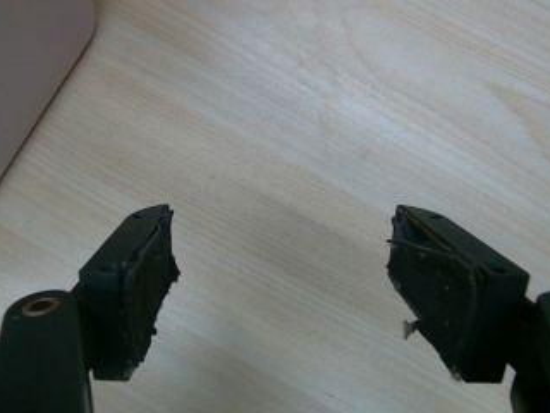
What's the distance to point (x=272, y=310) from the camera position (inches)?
About 6.0 inches
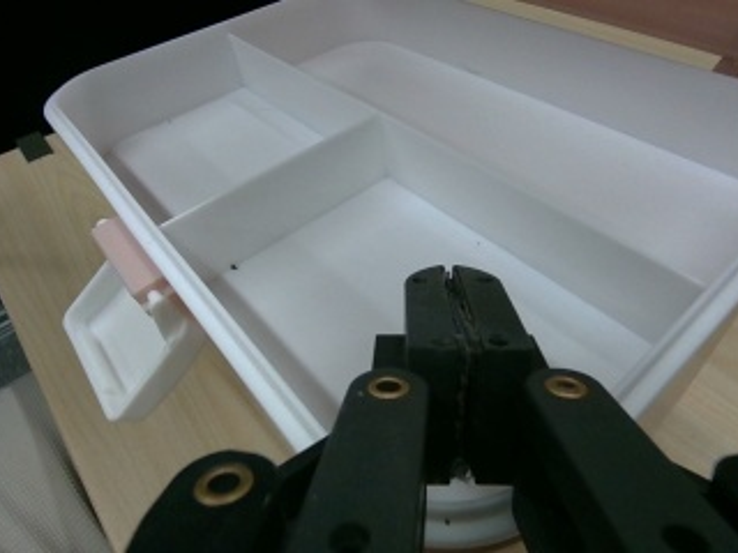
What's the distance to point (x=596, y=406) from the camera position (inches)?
About 2.3 inches
